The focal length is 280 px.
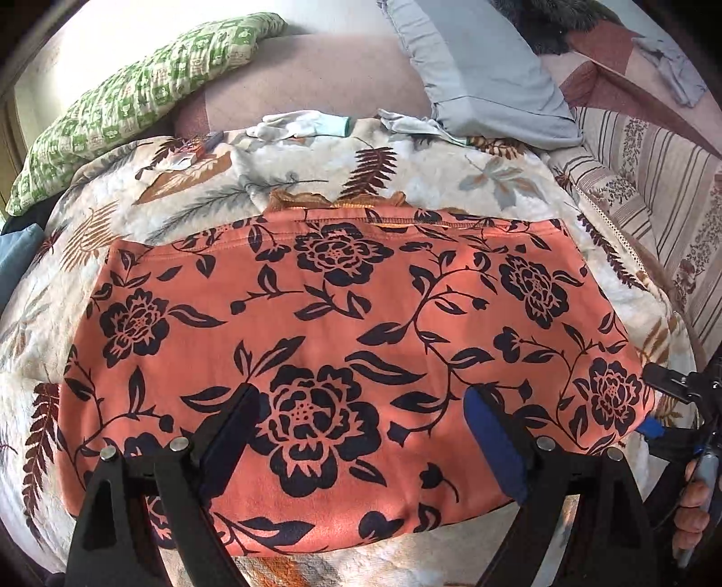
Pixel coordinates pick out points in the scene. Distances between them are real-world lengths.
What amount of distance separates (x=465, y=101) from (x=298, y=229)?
36.1 cm

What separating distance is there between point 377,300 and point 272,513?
0.142m

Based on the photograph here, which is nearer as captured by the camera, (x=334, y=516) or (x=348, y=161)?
(x=334, y=516)

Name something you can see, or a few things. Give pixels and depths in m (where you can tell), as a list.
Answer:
- leaf-print blanket (315, 180): 0.317 m
- grey pillow (488, 67)
- orange garment (342, 294): 0.186 m
- green patterned pillow (135, 90)

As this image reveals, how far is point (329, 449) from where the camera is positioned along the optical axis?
0.125m

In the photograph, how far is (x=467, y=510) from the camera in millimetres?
111

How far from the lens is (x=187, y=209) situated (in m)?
0.276

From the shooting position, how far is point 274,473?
0.374 feet

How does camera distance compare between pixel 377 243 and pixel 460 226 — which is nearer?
pixel 377 243

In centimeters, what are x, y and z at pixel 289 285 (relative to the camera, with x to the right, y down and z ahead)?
(-5.0, -1.7, 18.9)

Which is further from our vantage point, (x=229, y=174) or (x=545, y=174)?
(x=545, y=174)

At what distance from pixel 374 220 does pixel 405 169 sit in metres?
0.162

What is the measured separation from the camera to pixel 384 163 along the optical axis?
1.161 ft

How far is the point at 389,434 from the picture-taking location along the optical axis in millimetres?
133

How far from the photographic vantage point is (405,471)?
11.9 centimetres

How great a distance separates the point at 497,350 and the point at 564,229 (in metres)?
0.214

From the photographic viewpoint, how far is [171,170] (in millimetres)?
335

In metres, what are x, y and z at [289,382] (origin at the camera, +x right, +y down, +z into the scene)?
(-0.039, 0.040, 0.146)
